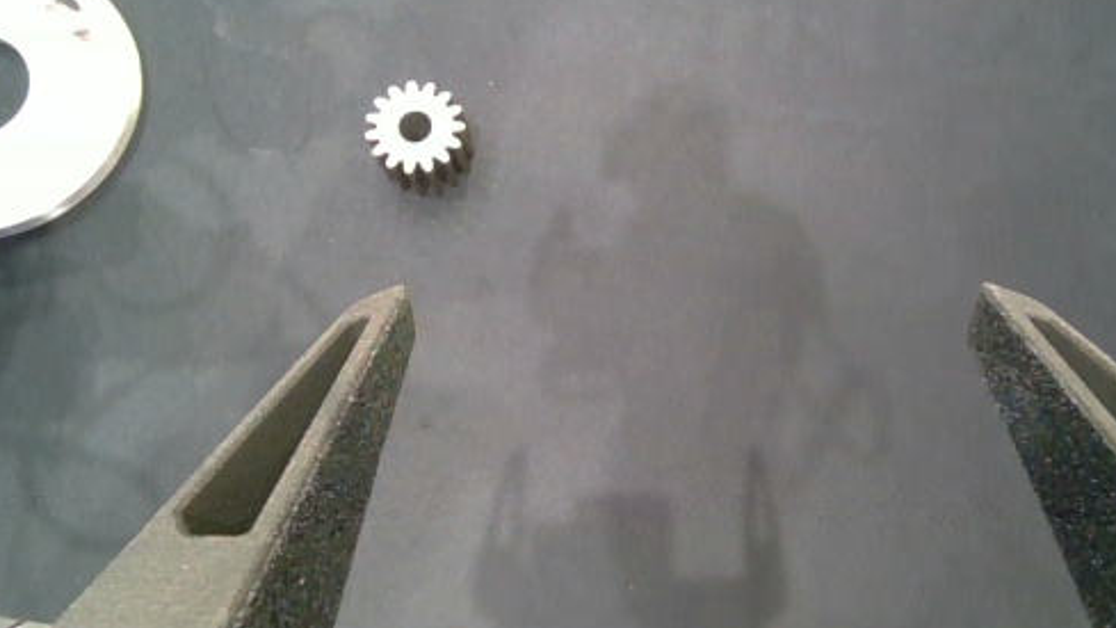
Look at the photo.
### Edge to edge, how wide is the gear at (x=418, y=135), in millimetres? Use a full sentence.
Width-wise, the gear at (x=418, y=135) comes in at 42 mm.

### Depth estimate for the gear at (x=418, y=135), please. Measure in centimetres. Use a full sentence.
The gear at (x=418, y=135) appears at a camera distance of 33.0 cm.

